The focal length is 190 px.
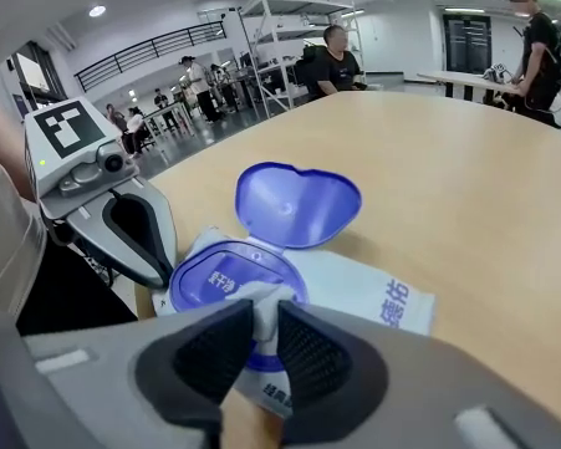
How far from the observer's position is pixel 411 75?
4.496 metres

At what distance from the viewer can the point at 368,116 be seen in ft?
1.474

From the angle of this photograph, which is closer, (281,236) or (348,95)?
(281,236)

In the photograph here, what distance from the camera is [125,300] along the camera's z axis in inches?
45.73

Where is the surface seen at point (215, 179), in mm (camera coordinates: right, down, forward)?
(-134, -92, 368)

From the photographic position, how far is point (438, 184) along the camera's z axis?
0.684ft

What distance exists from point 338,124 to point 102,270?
1.960 metres

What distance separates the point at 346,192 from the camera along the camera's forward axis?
0.511ft

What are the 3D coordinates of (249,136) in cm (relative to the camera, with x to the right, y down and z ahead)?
(-9.5, -27.5, 54.0)

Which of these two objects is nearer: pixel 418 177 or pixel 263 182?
pixel 263 182

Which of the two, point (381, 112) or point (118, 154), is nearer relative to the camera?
point (118, 154)

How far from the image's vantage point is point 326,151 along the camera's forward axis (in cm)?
34.6

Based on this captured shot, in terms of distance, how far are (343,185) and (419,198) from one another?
12.3cm

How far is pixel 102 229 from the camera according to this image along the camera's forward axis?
124mm

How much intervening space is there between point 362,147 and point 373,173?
0.322 feet

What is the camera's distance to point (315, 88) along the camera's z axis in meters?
1.830

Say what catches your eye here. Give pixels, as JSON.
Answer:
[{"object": "blue opening ring", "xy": [222, 270]}, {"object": "white wet wipe", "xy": [265, 304]}]
